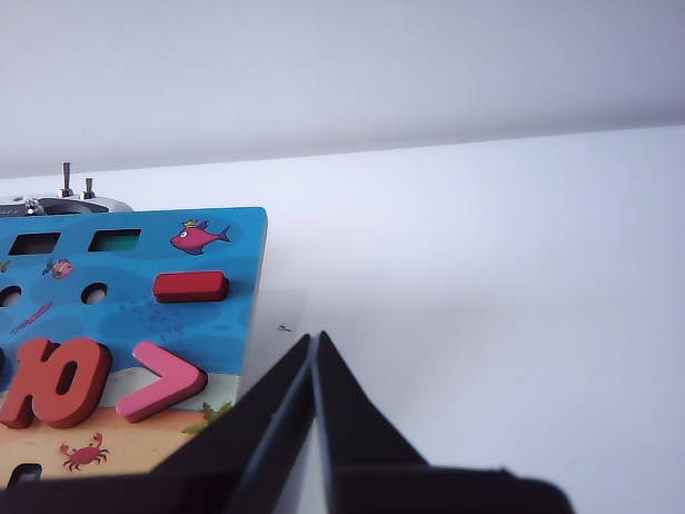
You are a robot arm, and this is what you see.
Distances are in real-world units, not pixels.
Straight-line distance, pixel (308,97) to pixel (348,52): 6 cm.
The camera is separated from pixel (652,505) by 20 cm.
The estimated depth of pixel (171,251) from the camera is 26 cm.
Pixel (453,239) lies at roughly 38 cm from the camera.
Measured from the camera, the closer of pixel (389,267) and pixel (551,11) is pixel (389,267).
